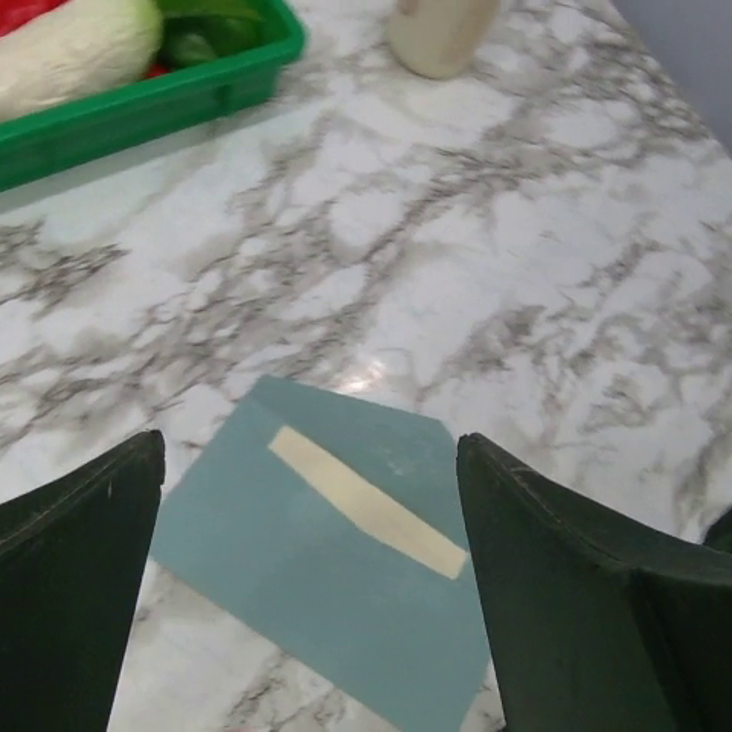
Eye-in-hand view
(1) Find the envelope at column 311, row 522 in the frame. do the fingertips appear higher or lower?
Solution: higher
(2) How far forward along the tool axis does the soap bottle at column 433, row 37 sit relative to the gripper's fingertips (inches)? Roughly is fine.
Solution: ~17 in
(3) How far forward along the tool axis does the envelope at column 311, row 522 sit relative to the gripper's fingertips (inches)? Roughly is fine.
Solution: ~3 in
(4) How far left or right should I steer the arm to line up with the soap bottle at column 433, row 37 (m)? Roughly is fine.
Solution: right 0.08 m
